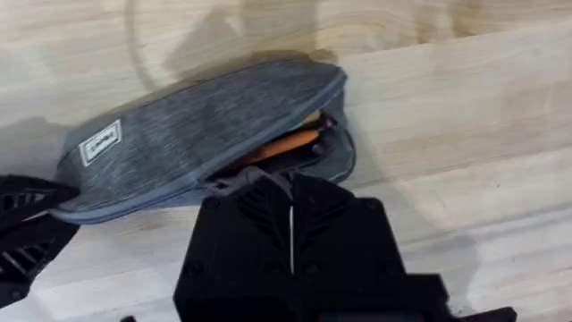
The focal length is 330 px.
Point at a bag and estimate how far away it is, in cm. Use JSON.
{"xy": [154, 156], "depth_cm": 21.9}
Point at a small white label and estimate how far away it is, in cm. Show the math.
Location: (105, 138)
Edges: (81, 156), (120, 127)
Size in pixels = √((120 − 81)² + (156 − 127)²) = 49 px
Actual size ≈ 3.7 cm
Distance = focal length × actual size / size in pixels = 330 × 3.7 / 49 = 24.9 cm
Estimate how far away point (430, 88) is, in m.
0.308
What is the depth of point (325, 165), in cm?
28.4
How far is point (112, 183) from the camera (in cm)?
22.0
